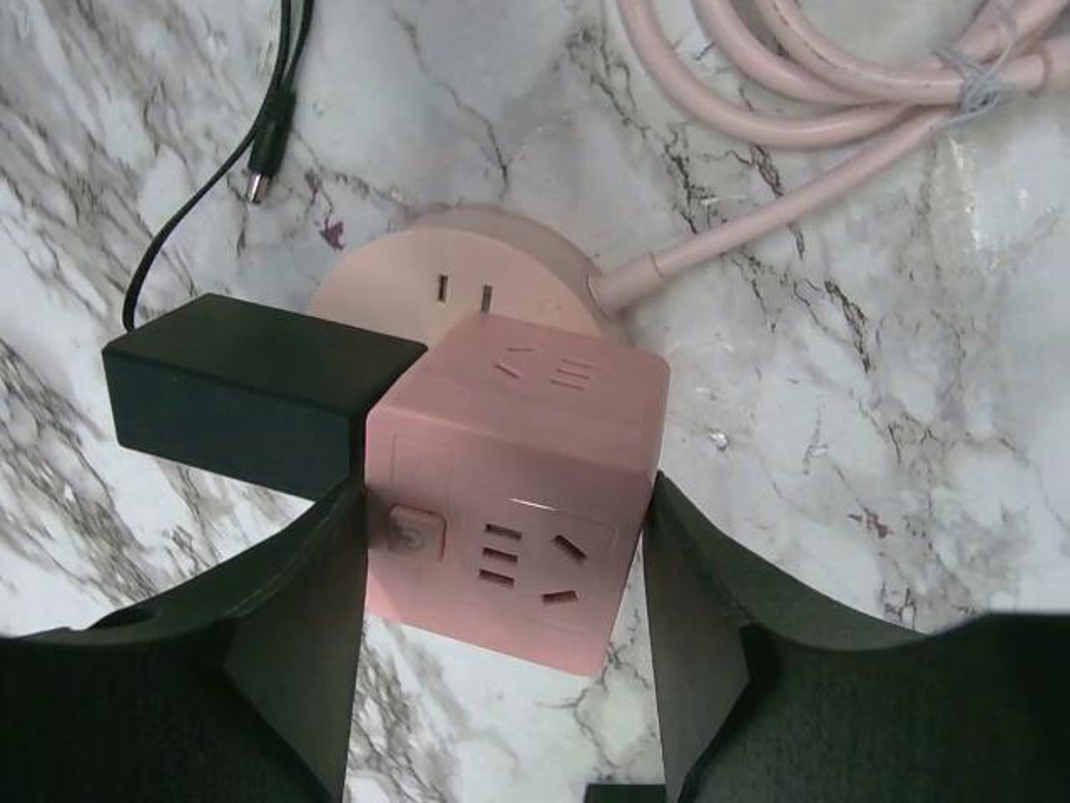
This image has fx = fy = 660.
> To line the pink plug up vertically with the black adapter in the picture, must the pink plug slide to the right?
no
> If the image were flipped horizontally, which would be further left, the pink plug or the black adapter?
the pink plug
